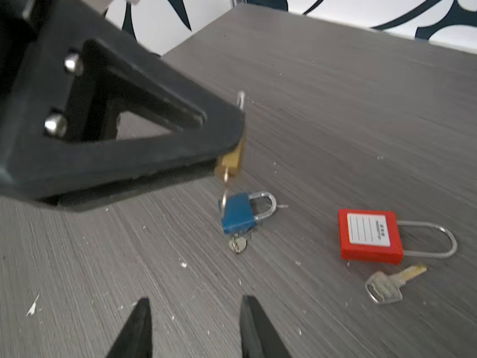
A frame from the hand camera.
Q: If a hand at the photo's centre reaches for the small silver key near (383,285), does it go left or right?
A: right
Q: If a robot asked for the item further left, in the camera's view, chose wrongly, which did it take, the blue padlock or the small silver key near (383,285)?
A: the small silver key
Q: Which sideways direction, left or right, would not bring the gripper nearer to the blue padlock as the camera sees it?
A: left
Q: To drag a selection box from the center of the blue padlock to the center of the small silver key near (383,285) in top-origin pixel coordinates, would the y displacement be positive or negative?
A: positive
